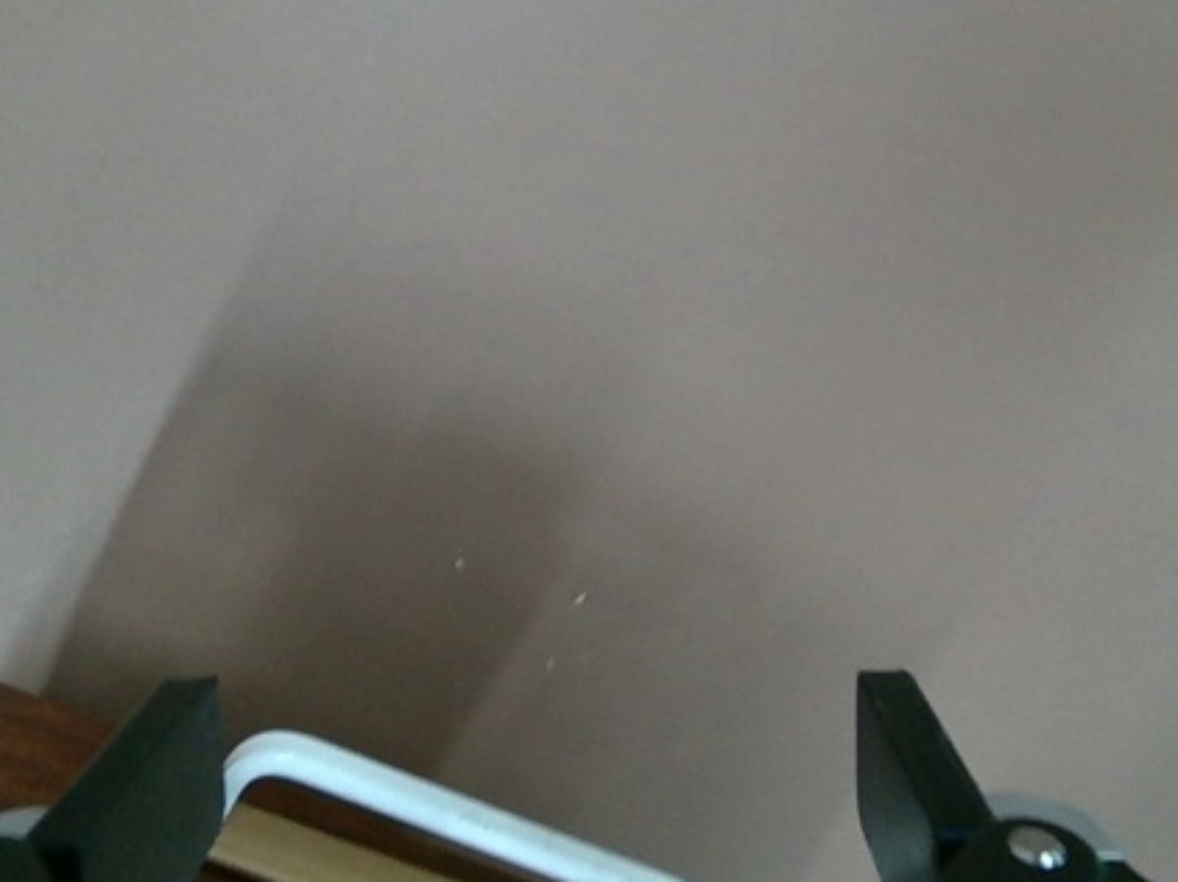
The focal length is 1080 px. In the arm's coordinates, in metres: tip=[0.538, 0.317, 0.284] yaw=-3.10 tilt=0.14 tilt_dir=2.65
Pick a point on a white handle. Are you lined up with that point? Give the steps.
White handle: pixel (291, 757)
Where the gripper would land: (493, 321)
Gap right in the image ≈ -0.064 m
Gap up in the image ≈ -0.094 m
Image right, in the arm's axes = (cos(yaw), sin(yaw)) = (cos(-3.10), sin(-3.10)) = (-0.999, -0.042)
Image up, in the arm's axes = (-sin(yaw), cos(yaw)) = (0.042, -0.999)
Move = gap right * image right + gap up * image up = -0.064 * (-0.999, -0.042) + (-0.094) * (0.042, -0.999) = (0.060, 0.097) m
Goal = tip + move = (0.538, 0.317) + (0.060, 0.097) = (0.598, 0.414) m
Distance to move = sqrt(0.060^2 + 0.097^2) = 0.114 m
Lined up (within 0.02 m)? 0.114 >= 0.02, so no
